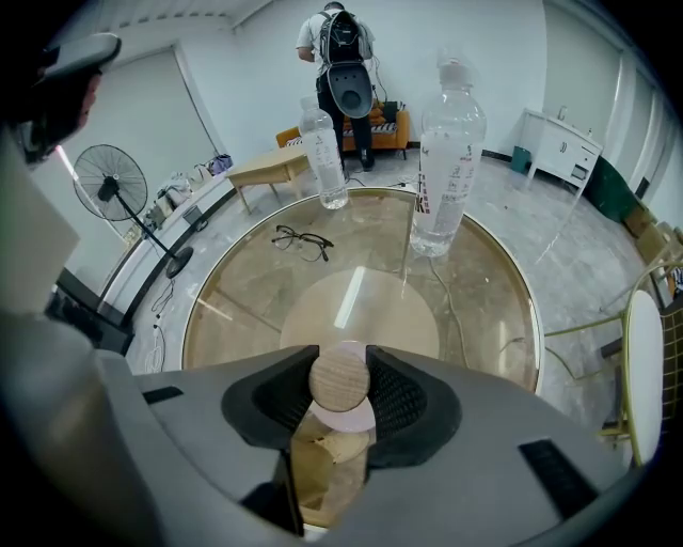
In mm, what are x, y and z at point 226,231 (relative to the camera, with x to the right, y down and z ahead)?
(-1184, -391, 1446)

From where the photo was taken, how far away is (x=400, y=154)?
172.7 centimetres

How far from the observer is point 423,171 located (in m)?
0.149

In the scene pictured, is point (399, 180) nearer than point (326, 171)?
No

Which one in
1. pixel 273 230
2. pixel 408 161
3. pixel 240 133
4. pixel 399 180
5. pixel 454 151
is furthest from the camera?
pixel 240 133

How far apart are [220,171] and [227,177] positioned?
1334 mm

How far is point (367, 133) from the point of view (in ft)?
4.210

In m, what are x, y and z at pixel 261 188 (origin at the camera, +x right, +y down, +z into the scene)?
(-1.090, -1.102, 1.955)

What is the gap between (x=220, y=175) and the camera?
1847 mm

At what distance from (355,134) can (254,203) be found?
1.329 metres

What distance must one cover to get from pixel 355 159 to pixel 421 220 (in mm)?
2105

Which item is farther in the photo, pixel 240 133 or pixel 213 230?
pixel 240 133

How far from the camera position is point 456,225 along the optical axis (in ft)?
0.586

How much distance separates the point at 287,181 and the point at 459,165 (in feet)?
3.329

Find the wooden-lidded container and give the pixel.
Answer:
[338,379]

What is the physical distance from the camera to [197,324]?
0.265 m

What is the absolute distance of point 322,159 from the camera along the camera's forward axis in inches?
10.43

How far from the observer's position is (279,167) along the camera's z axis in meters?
0.825
